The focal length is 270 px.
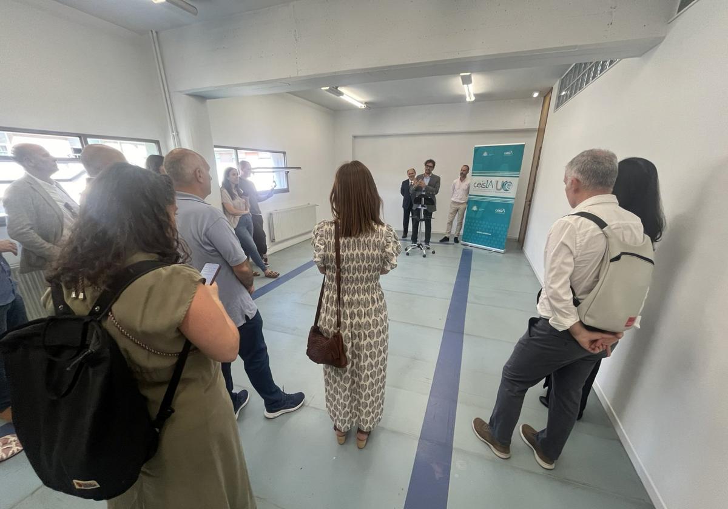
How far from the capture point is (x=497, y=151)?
5.20m

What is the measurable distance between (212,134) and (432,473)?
14.2ft

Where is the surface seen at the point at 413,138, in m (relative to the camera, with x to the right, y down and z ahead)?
(1.19, -2.80, 6.55)

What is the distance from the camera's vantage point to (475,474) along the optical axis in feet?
4.75

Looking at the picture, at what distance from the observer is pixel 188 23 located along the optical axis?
273 centimetres

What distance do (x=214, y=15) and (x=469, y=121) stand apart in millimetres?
4993

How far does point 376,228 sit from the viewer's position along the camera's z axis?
4.12 ft

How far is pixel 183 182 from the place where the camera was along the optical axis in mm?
1268

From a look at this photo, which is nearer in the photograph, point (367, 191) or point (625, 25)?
point (367, 191)

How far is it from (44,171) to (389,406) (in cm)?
288

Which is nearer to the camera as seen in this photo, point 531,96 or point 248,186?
point 248,186

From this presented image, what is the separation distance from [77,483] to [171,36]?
382 centimetres

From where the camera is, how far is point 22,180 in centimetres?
178

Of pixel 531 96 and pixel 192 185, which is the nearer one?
pixel 192 185

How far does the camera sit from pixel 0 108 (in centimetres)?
209

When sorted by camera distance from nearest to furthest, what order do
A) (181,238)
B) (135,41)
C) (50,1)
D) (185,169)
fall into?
1. (181,238)
2. (185,169)
3. (50,1)
4. (135,41)

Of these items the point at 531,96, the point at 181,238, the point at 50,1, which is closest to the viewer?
the point at 181,238

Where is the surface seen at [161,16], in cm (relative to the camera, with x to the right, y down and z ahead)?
(-191, -225, 256)

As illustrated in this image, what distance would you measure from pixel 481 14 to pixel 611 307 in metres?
2.16

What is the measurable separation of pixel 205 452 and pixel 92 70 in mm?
3630

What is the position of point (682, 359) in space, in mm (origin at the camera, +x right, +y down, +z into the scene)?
(1466, 481, 1248)

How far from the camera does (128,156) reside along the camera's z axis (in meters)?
3.02

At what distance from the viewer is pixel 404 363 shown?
2.27 metres
